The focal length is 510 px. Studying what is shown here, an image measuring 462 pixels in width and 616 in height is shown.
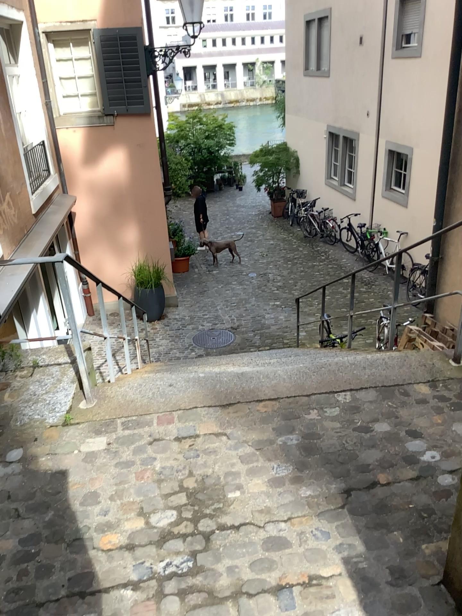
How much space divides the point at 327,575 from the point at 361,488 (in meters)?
0.47

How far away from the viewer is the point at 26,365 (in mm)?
3379

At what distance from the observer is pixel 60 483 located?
2.36m

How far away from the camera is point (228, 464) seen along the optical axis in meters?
2.44

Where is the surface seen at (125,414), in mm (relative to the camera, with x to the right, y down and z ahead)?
(-576, 619, 2807)

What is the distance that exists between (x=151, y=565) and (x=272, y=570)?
1.50ft

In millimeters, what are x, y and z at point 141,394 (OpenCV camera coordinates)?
(-528, 560, 3062)

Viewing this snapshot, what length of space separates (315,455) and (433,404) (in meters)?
0.78

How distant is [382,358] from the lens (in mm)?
3205

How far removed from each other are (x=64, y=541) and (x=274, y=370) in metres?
1.57

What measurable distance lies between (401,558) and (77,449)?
1567 mm

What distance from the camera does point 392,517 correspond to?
6.87 feet

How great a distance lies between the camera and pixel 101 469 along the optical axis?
95.7 inches

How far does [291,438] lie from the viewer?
259 cm

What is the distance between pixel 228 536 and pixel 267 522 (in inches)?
6.8

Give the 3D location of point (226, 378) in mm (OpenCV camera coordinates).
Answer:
(-23, 473, 3154)

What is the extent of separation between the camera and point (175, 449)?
2543mm

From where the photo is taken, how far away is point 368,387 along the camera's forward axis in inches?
117
